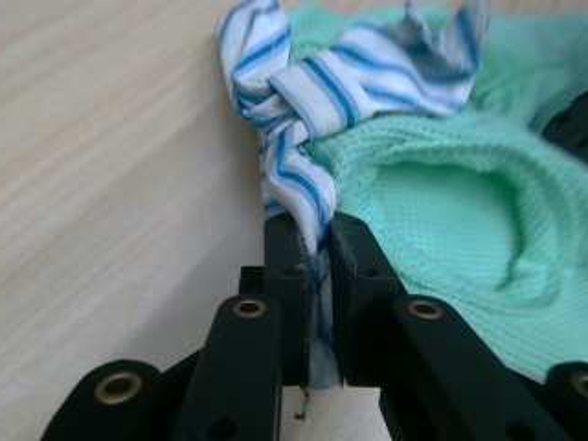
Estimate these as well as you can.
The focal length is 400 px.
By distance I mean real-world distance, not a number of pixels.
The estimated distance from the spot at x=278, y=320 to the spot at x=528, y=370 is 7.2 cm.
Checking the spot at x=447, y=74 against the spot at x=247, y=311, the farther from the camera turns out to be the spot at x=447, y=74.
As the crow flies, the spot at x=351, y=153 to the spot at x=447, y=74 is 4.1 cm.
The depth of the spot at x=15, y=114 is 14.0 cm.
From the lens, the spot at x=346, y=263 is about 8.0 cm away.
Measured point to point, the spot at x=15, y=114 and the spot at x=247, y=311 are 12.7 cm apart.
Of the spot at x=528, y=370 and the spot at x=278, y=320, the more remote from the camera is the spot at x=528, y=370.
